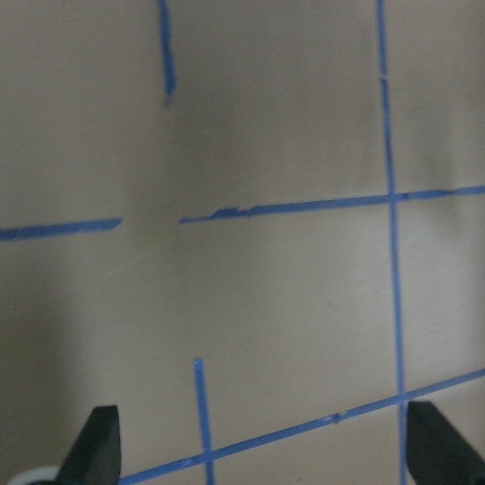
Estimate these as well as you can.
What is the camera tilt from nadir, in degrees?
20
